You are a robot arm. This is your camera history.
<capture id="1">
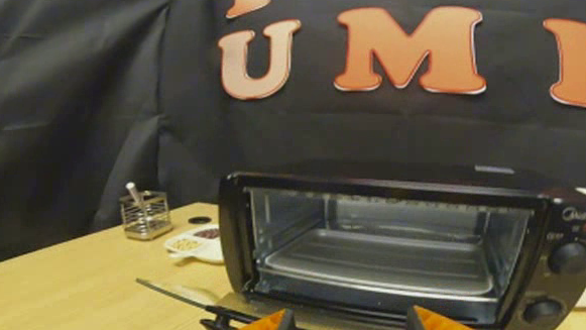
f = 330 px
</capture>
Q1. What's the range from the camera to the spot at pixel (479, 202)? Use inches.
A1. 8.9

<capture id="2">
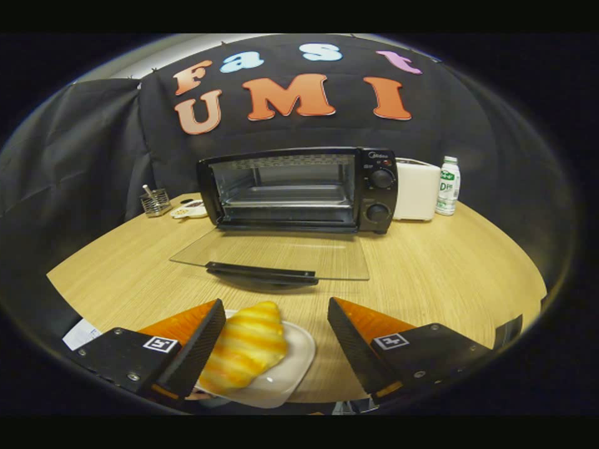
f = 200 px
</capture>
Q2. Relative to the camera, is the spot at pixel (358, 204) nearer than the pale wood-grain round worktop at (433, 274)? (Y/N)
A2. N.

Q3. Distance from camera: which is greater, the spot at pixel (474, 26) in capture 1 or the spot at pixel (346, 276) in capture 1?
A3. spot at pixel (474, 26) in capture 1

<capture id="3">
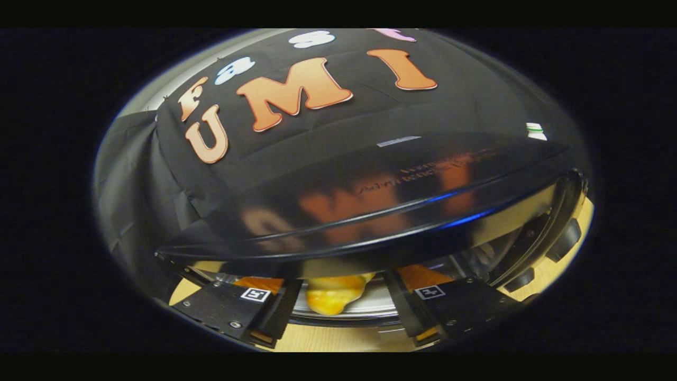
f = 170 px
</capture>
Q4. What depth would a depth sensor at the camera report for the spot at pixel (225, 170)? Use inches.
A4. 26.3

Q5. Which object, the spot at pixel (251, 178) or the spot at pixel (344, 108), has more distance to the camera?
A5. spot at pixel (251, 178)

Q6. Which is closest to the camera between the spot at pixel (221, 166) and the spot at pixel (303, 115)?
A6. spot at pixel (303, 115)

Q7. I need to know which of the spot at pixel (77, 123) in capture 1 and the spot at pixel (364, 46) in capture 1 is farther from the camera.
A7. spot at pixel (77, 123) in capture 1

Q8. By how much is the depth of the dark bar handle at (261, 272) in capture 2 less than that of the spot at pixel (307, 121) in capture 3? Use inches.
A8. 12.2

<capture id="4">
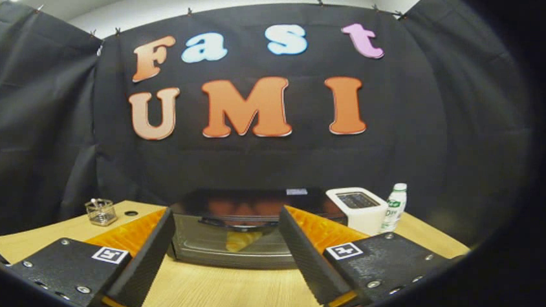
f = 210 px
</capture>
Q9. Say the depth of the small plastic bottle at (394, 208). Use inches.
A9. 20.7

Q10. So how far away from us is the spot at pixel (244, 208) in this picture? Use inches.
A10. 17.6

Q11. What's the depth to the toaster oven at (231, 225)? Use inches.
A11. 14.2

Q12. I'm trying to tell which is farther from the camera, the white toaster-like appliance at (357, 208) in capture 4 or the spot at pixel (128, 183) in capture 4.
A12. spot at pixel (128, 183) in capture 4

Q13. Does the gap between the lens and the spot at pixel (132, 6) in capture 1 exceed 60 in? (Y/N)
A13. N.

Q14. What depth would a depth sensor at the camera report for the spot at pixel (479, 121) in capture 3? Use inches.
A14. 18.5

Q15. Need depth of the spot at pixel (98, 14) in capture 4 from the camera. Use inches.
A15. 41.4

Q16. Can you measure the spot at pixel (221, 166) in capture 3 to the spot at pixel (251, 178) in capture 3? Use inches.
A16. 7.3

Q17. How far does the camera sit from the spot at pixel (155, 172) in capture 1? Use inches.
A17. 48.3

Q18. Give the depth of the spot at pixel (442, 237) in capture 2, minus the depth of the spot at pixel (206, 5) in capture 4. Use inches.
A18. -28.2

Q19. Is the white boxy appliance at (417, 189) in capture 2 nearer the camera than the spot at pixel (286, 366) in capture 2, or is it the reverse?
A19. spot at pixel (286, 366) in capture 2

